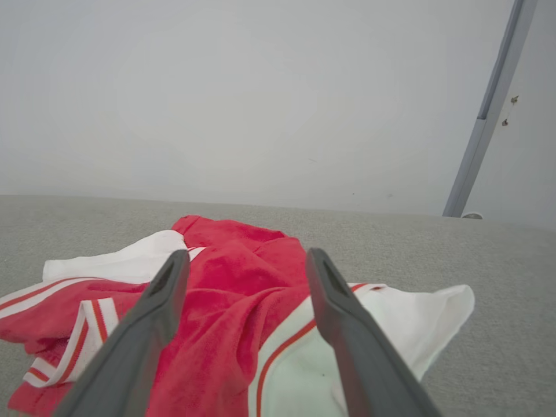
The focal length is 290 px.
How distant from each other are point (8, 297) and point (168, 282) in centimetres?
16.4

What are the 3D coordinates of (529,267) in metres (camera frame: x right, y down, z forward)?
(0.241, 0.057, 0.299)

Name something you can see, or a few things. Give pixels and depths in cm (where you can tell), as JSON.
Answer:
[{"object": "red cloth", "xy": [231, 301]}, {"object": "slanted grey post", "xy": [486, 109], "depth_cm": 50.4}]

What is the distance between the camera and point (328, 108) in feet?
1.554

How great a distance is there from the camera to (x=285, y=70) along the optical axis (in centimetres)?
44.6

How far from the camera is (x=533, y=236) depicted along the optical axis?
35.3 cm

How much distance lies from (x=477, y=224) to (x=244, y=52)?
394 millimetres

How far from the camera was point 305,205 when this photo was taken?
1.850 feet

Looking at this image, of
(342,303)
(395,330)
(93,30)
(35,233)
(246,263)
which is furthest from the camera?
(93,30)

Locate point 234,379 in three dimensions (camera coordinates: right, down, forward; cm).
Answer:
(-2.0, 7.8, 12.9)

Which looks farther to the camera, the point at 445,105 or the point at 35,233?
the point at 445,105

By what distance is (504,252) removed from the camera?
0.320 meters

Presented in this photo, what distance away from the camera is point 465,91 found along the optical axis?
0.460 meters

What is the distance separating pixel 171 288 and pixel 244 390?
0.265 feet

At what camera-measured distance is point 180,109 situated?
47.9cm

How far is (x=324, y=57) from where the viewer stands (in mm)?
437

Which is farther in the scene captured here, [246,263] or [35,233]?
[35,233]
